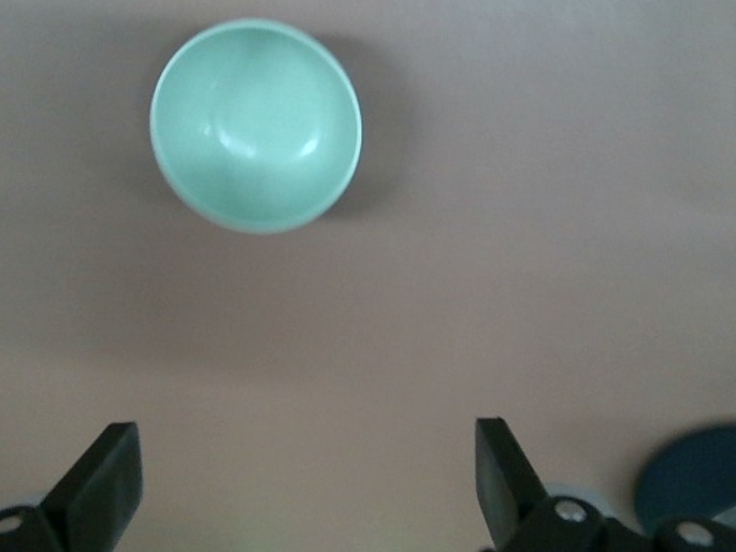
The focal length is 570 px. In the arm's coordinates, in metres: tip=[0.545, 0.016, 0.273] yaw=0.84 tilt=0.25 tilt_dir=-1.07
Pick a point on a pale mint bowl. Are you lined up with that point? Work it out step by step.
Pale mint bowl: pixel (257, 132)
Where the gripper would land: (360, 170)
Gap right in the picture ~ -0.072 m
Gap up in the picture ~ 0.031 m
Picture right, in the arm's axes = (cos(yaw), sin(yaw)) = (cos(0.84), sin(0.84)) = (0.667, 0.745)
Picture up, in the arm's axes = (-sin(yaw), cos(yaw)) = (-0.745, 0.667)
Move = gap right * picture right + gap up * picture up = -0.072 * (0.667, 0.745) + 0.031 * (-0.745, 0.667) = (-0.071, -0.033) m
Target = tip + move = (0.545, 0.016) + (-0.071, -0.033) = (0.474, -0.017) m
Length of the move = sqrt((-0.071)**2 + (-0.033)**2) = 0.078 m
Lined up (within 0.02 m)? 0.078 >= 0.02, so no
